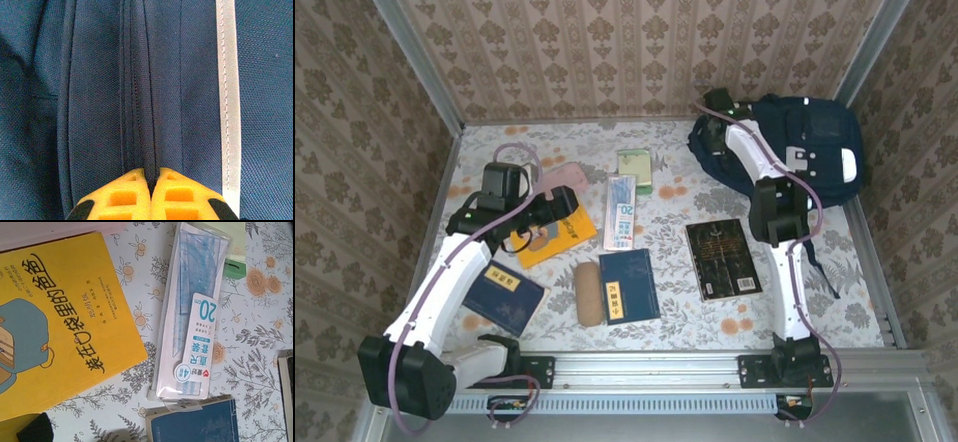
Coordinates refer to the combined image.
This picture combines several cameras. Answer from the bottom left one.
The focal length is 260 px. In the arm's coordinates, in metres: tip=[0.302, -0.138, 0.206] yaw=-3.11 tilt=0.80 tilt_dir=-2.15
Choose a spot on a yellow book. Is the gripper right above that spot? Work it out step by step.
Yellow book: at (42, 324)
Where the gripper would land: (77, 396)
Gap right in the picture ≈ -0.038 m
Gap up in the picture ≈ 0.067 m
Picture right, in the arm's axes = (cos(yaw), sin(yaw)) = (cos(-3.11), sin(-3.11)) = (-1.000, -0.032)
Picture up, in the arm's axes = (-sin(yaw), cos(yaw)) = (0.032, -1.000)
Move = gap right × picture right + gap up × picture up = -0.038 × (-1.000, -0.032) + 0.067 × (0.032, -1.000) = (0.040, -0.066) m
Goal = tip + move = (0.302, -0.138) + (0.040, -0.066) = (0.342, -0.204) m
Distance to move = √(0.040² + (-0.066)²) = 0.077 m
Lined up (within 0.02 m)? 0.077 ≥ 0.02, so no
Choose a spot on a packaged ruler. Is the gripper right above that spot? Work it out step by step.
Packaged ruler: at (193, 317)
Where the gripper would land: (77, 396)
Gap right in the picture ≈ 0.130 m
Gap up in the picture ≈ 0.089 m
Picture right, in the arm's axes = (cos(yaw), sin(yaw)) = (cos(-3.11), sin(-3.11)) = (-1.000, -0.032)
Picture up, in the arm's axes = (-sin(yaw), cos(yaw)) = (0.032, -1.000)
Move = gap right × picture right + gap up × picture up = 0.130 × (-1.000, -0.032) + 0.089 × (0.032, -1.000) = (-0.127, -0.093) m
Goal = tip + move = (0.302, -0.138) + (-0.127, -0.093) = (0.175, -0.231) m
Distance to move = √((-0.127)² + (-0.093)²) = 0.157 m
Lined up (within 0.02 m)? 0.157 ≥ 0.02, so no
